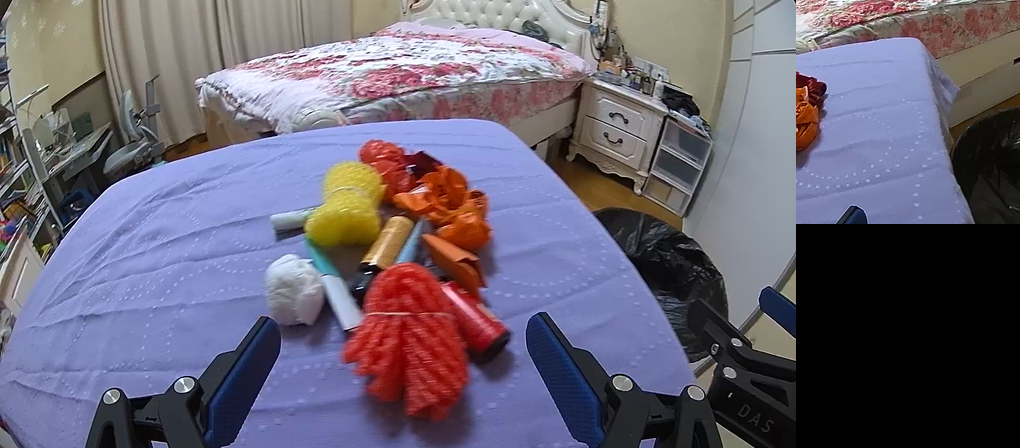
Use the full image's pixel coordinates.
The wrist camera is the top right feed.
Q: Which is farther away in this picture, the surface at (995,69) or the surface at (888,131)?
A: surface at (995,69)
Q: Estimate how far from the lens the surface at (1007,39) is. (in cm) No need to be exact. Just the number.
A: 114
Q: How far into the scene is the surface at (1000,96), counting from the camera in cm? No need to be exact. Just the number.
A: 133
